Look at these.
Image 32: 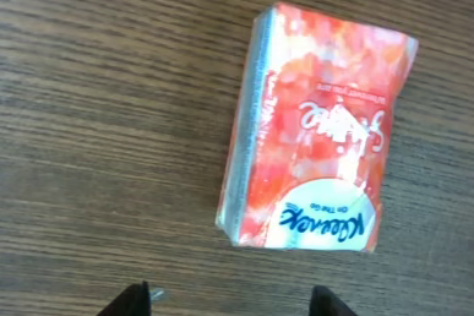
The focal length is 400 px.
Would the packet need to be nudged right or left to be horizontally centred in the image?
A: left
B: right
A
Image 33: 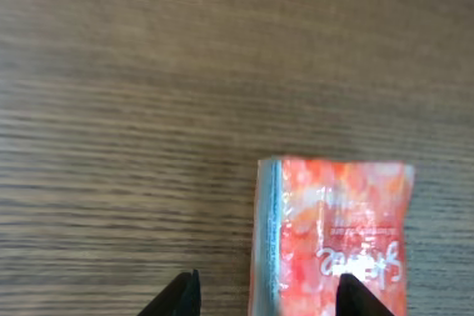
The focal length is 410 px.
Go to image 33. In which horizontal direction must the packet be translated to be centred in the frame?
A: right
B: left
B
